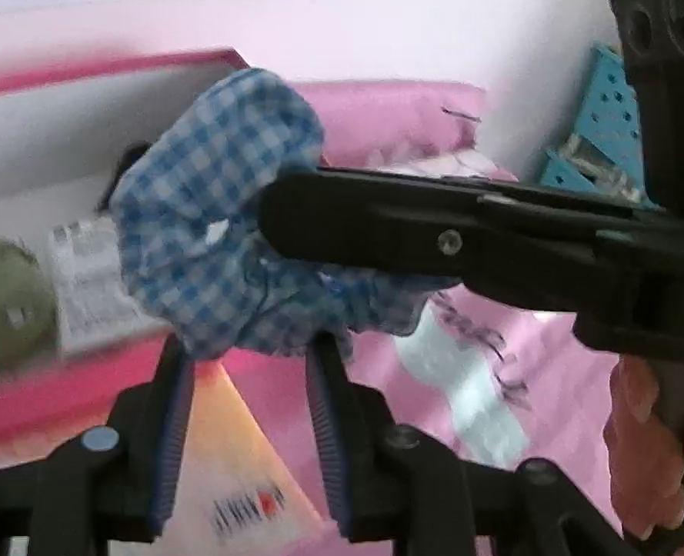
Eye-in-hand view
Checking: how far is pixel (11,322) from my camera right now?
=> 168 mm
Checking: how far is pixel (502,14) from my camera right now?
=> 465 mm
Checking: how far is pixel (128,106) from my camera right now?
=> 258 mm
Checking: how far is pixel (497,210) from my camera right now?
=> 85 mm
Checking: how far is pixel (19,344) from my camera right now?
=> 173 mm
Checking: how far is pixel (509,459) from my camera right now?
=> 282 mm
